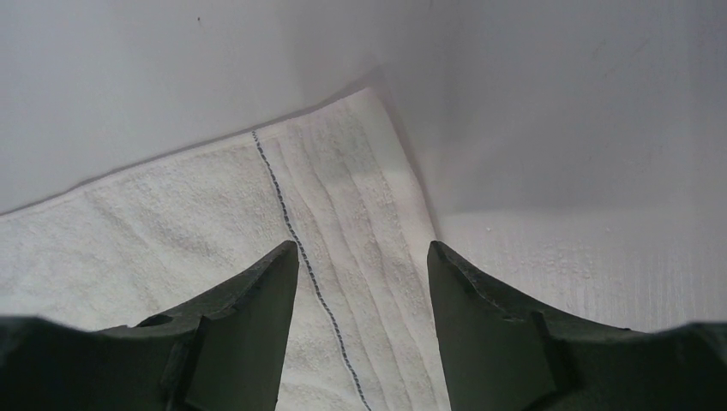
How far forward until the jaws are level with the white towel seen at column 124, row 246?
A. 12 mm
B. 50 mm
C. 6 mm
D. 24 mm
B
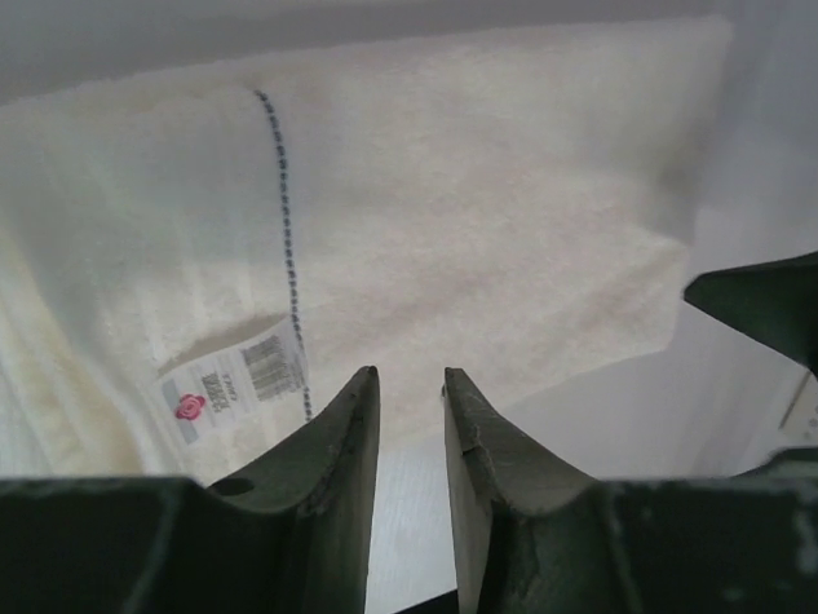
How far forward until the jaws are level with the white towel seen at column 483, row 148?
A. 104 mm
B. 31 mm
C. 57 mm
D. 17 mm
A
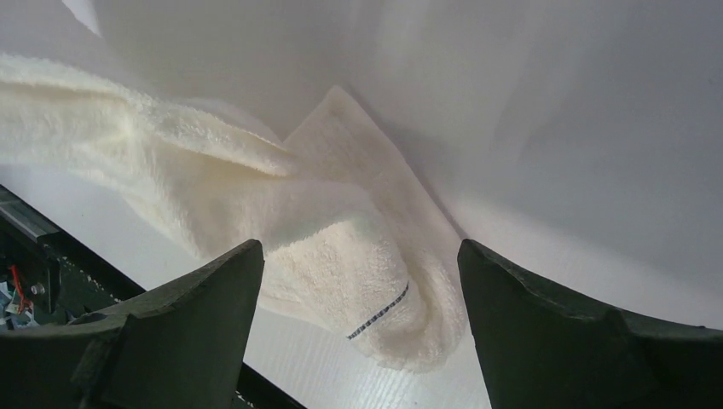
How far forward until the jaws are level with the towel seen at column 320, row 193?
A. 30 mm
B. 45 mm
B
